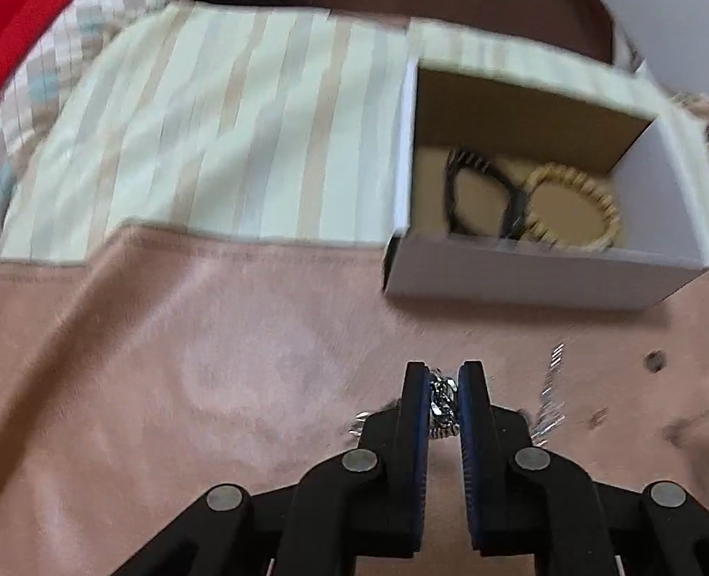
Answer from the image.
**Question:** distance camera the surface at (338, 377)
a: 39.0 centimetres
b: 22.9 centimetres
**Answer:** b

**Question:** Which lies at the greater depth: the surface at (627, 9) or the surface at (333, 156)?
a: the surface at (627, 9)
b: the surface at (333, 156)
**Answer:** a

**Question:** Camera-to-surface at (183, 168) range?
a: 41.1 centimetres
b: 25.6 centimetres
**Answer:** b

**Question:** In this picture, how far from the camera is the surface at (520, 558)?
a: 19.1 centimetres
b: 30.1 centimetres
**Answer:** a

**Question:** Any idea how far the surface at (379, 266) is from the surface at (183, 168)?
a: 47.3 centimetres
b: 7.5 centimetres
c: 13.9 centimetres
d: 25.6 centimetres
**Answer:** c

